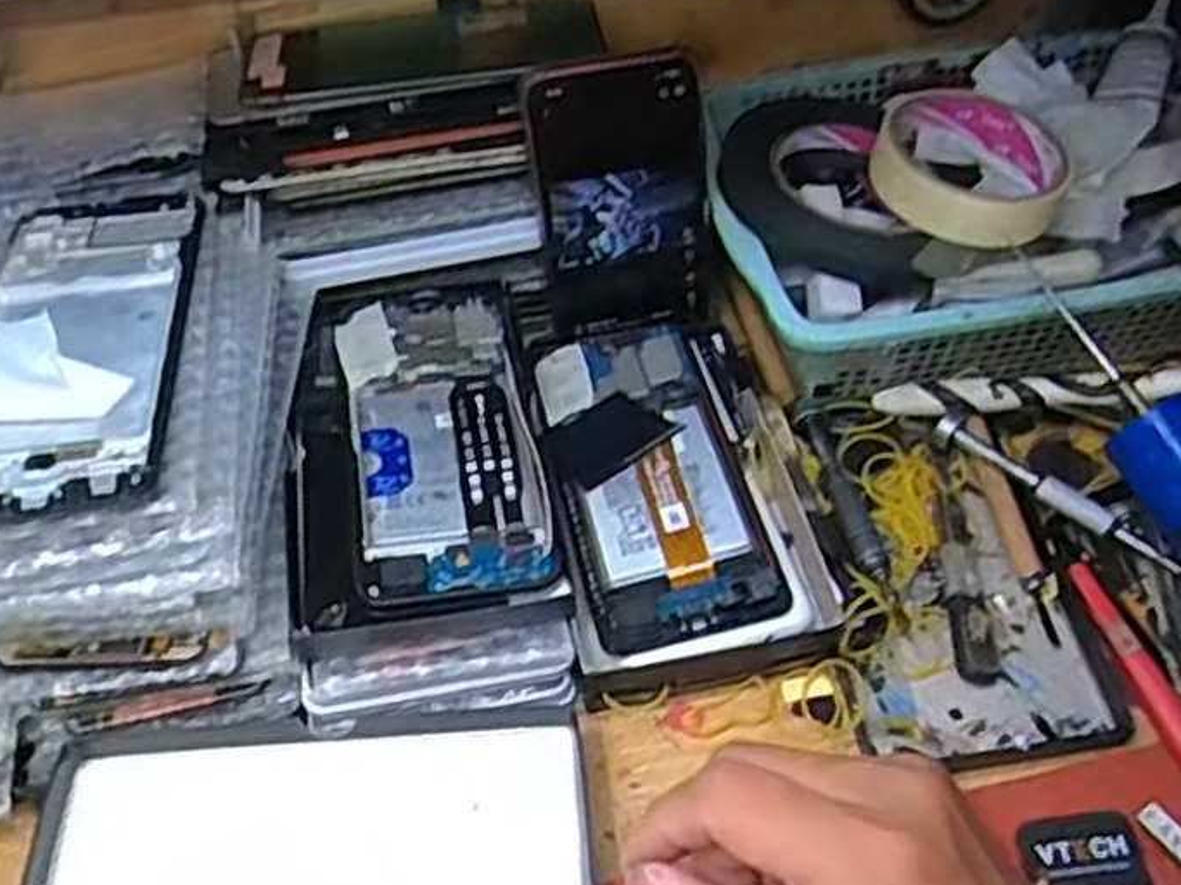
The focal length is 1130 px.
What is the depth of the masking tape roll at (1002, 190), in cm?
52.0
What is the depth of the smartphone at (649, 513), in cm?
47.2
